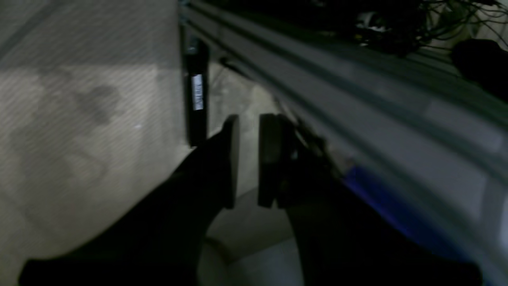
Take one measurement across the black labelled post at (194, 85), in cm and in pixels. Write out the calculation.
Real size ≈ 6.1 cm
Opposite edges: (183, 86), (207, 85)
Size in pixels = √((207 - 183)² + (86 - 85)²) = 24 px
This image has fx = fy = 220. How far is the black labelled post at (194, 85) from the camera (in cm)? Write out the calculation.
Distance = focal length × real size / size in pixels = 220 × 6.1 / 24 = 55.9 cm
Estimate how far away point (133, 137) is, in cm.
60.1
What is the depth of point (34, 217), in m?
0.585
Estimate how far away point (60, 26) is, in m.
0.417
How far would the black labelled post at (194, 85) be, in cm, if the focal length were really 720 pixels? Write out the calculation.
Distance = focal length × real size / size in pixels = 720 × 6.1 / 24 = 183.0 cm
